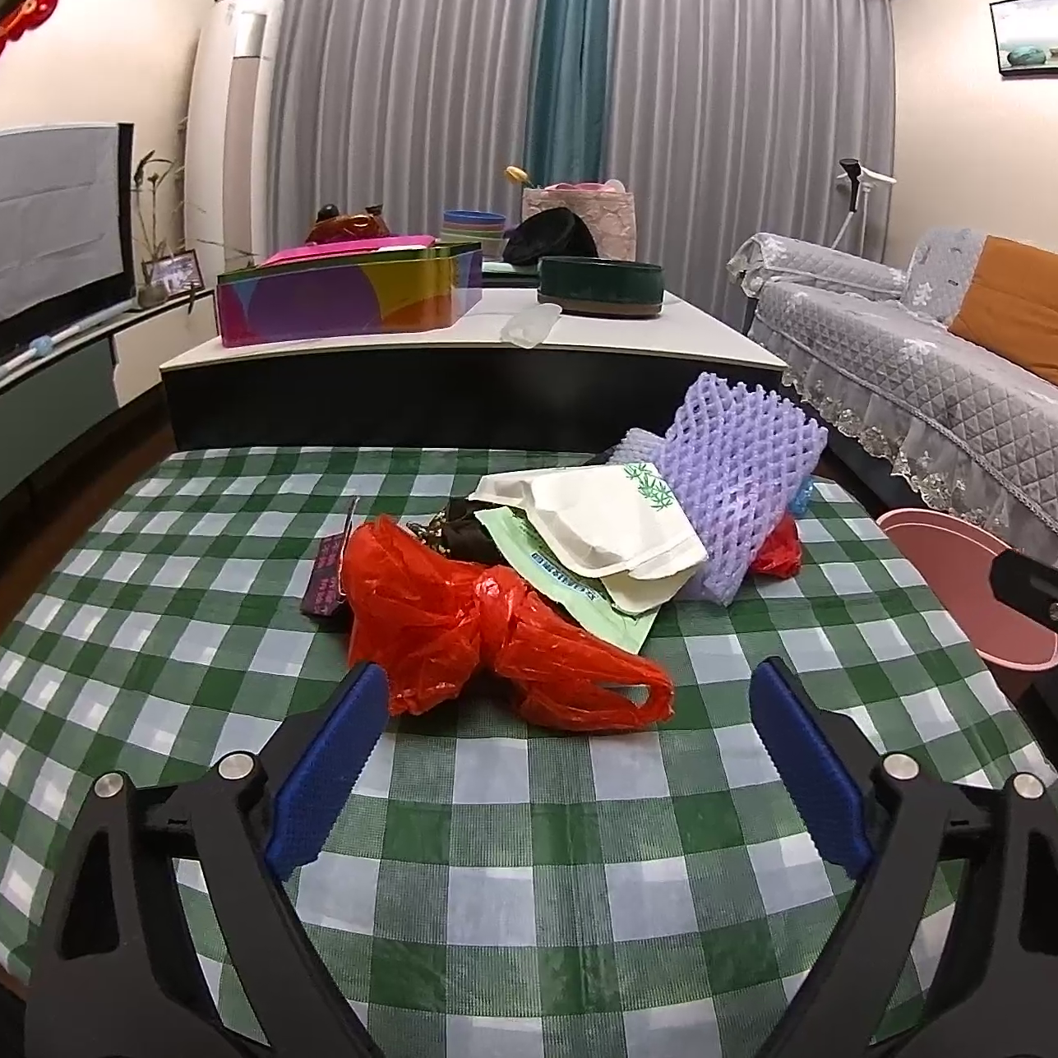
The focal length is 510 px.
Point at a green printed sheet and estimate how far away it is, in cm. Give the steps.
Location: (564, 578)
Opposite edges: (475, 516), (647, 636)
Size in pixels = √((647 − 475)² + (636 − 516)²) = 210 px
Physical size ≈ 10.1 cm
Depth = focal length × physical size / size in pixels = 510 × 10.1 / 210 = 24.5 cm
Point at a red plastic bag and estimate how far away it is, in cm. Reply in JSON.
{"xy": [482, 631], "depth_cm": 20.1}
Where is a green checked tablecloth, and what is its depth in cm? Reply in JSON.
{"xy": [490, 812], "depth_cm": 17.6}
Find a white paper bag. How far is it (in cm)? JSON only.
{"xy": [613, 529], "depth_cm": 25.9}
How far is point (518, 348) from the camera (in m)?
0.38
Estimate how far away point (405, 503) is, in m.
0.36
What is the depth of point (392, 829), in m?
0.16
